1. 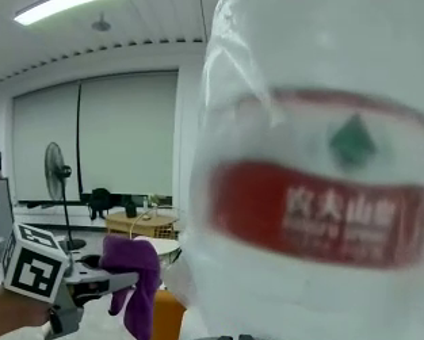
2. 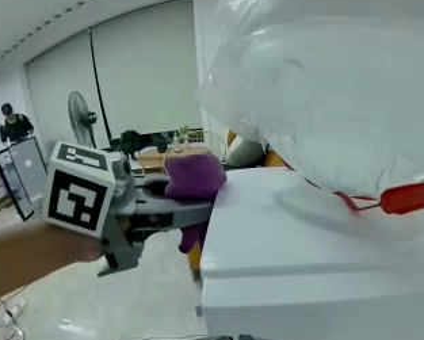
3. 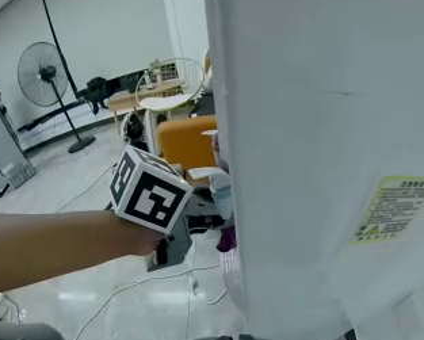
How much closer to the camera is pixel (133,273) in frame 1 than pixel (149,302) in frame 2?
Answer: 0.72 metres
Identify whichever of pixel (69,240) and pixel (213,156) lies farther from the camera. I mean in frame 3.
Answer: Pixel (213,156)
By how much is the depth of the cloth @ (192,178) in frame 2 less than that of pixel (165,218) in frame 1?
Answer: 2.18 metres
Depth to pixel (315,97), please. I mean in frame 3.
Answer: 0.09 metres
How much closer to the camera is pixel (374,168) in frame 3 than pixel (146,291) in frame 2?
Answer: 1.00 metres
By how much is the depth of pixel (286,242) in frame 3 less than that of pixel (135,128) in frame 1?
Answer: 3.00 metres
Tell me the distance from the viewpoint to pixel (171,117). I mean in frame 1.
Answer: 3.06 metres
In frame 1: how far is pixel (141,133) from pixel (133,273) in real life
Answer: 3.07 metres
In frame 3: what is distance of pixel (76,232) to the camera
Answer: 0.21 metres
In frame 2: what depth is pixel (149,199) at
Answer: 0.24 metres
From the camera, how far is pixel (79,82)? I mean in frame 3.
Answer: 3.03 metres
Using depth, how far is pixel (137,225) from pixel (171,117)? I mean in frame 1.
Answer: 1.62 metres
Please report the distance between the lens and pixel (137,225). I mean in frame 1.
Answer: 2.17 metres
